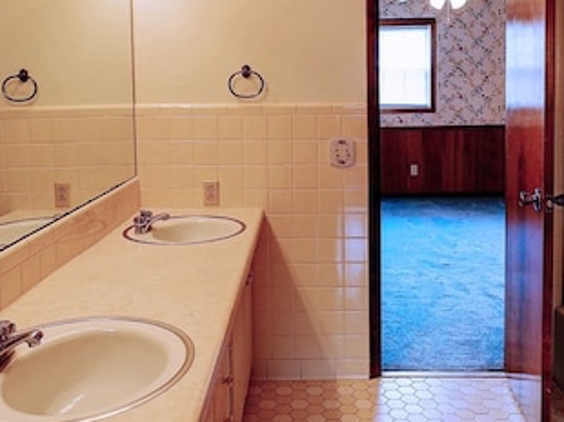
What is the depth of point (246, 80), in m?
2.428
